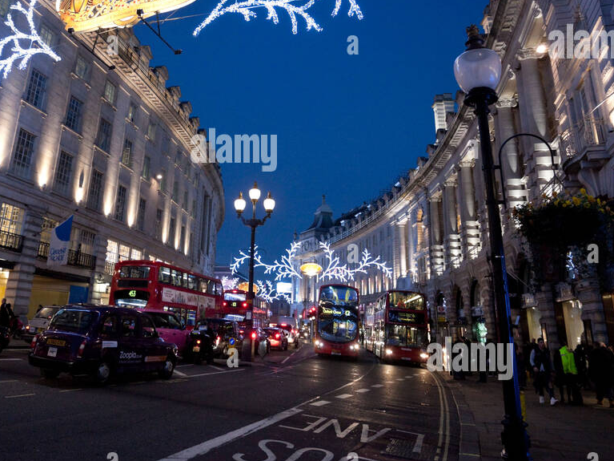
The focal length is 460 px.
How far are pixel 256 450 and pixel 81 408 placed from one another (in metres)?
3.57

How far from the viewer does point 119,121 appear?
105ft

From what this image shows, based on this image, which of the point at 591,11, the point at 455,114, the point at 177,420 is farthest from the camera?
the point at 455,114

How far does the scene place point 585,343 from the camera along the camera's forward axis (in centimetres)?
1714

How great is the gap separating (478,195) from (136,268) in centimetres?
2588

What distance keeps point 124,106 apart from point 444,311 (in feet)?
103

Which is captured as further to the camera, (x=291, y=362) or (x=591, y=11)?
(x=291, y=362)

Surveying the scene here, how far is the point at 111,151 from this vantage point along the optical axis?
101 feet

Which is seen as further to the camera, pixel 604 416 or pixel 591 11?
pixel 591 11

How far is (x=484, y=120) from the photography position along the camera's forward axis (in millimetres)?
5766

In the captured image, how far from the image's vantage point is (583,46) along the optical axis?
17.7 m

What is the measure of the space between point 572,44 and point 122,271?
20.7m

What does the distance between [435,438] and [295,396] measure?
4245mm

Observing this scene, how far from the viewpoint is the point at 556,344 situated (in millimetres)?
22557

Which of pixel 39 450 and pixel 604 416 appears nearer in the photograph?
pixel 39 450

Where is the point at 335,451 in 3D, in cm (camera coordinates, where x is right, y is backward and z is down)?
(32, -706, 310)

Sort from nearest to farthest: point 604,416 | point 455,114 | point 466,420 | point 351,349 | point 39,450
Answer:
point 39,450
point 466,420
point 604,416
point 351,349
point 455,114

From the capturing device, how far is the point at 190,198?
156 ft

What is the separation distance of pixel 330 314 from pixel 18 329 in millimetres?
18497

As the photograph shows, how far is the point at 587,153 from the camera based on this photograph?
16.3 m

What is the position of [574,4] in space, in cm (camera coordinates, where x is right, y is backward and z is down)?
(995, -1878, -867)

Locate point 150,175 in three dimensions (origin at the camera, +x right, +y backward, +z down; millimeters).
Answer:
(-13215, -36924, -4557)

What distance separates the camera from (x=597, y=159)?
16.2 m
